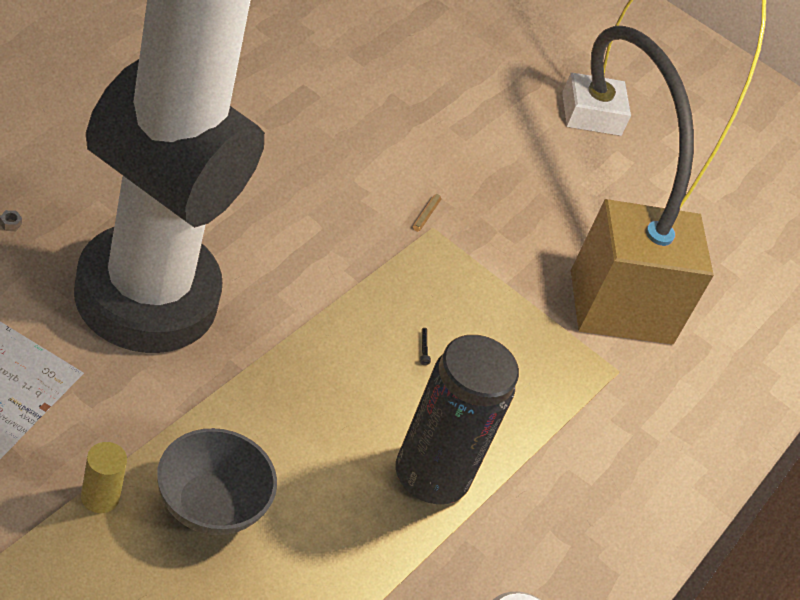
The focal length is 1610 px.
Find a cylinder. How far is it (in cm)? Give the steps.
Position in the image: (103, 477)
Edge pixels: (84, 474), (122, 480)
Span in the image = sqrt((122 - 84)**2 + (480 - 474)**2) = 38 px
True span ~ 2.8 cm
Depth = focal length * true span / span in the image = 1610 * 2.8 / 38 = 118.6 cm
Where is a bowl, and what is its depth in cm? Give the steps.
Position in the image: (216, 481)
Edge pixels: (158, 481), (276, 481)
Span in the image = 276 - 158 = 118 px
True span ~ 8.8 cm
Depth = focal length * true span / span in the image = 1610 * 8.8 / 118 = 120.1 cm
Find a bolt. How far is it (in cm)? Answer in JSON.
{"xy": [425, 356], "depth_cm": 135.9}
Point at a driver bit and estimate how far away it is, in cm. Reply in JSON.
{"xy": [427, 212], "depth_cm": 147.9}
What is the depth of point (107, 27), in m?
1.549
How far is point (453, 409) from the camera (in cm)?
118.1
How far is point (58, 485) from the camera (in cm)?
120.6
